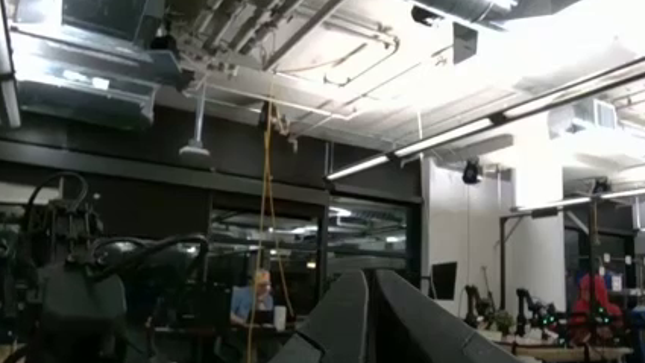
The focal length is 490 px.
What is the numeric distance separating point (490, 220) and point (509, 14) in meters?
2.87

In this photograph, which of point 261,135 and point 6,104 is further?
point 261,135

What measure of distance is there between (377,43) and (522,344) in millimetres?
2362

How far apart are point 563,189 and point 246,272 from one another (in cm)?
345.8

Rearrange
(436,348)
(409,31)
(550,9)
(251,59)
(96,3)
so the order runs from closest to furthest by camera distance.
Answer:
(436,348) < (550,9) < (96,3) < (409,31) < (251,59)

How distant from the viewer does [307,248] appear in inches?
200.87

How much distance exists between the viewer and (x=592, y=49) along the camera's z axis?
3349 millimetres

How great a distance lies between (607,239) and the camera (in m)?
5.23

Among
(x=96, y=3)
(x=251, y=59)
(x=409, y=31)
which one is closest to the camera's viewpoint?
(x=96, y=3)

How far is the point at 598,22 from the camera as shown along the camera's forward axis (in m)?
2.68

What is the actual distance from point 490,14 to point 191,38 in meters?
2.20

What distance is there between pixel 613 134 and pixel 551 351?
7.806 feet

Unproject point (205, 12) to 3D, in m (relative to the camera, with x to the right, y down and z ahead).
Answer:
(-0.817, -1.176, 3.544)

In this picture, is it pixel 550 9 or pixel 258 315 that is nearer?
pixel 550 9

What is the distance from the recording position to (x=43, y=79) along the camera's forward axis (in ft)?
12.68

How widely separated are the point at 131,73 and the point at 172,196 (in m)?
1.35

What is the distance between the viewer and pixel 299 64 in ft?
13.55

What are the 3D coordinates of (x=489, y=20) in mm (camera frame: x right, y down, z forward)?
(936, -898, 2799)

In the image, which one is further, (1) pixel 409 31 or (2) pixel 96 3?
(1) pixel 409 31

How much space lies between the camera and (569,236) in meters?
4.87

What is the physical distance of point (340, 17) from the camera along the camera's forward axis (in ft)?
11.66

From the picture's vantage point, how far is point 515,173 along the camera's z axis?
5225 mm

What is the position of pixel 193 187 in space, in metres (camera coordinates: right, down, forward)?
(-1.254, 0.063, 4.844)
